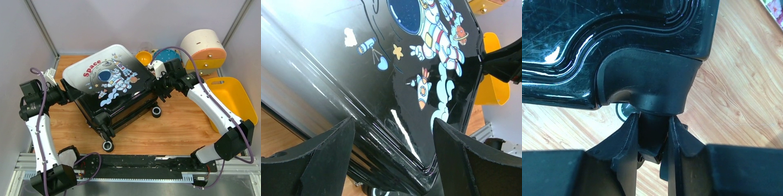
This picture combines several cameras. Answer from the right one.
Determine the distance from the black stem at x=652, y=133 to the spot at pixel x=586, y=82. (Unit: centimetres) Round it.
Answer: 6 centimetres
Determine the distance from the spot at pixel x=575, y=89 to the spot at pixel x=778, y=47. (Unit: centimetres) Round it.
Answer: 39 centimetres
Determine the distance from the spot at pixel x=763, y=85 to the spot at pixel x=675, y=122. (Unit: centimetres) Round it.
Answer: 32 centimetres
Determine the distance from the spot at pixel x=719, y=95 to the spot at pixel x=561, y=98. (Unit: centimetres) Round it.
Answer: 31 centimetres
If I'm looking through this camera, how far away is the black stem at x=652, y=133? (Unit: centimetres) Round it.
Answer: 12 centimetres
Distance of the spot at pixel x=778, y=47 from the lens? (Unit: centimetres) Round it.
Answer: 34 centimetres
